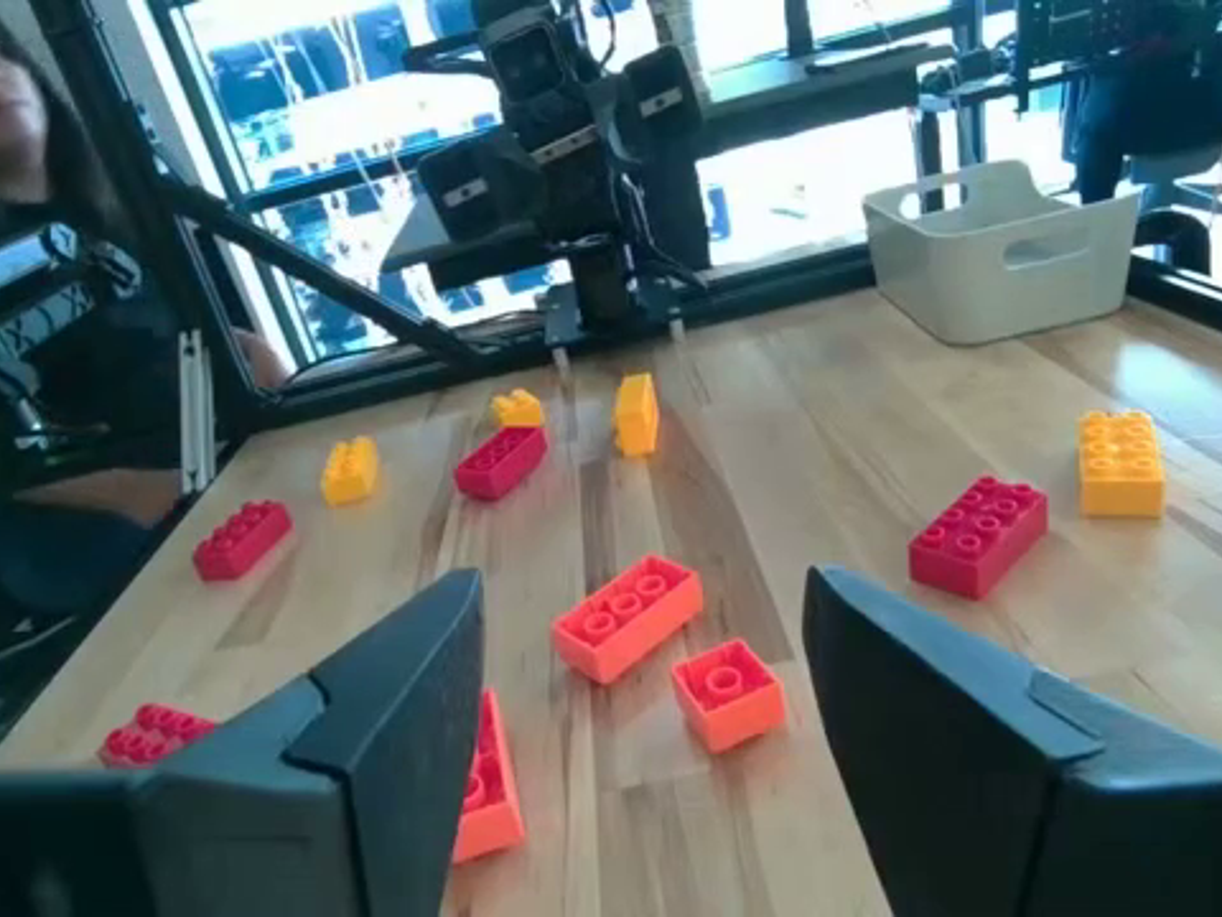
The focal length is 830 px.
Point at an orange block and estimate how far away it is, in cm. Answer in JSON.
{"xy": [630, 615], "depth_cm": 36.0}
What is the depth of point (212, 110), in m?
3.393
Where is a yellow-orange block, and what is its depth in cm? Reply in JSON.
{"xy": [1123, 472], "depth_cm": 37.1}
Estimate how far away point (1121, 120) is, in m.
2.582
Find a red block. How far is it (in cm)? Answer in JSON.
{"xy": [986, 531], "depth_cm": 35.7}
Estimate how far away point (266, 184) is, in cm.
355.7
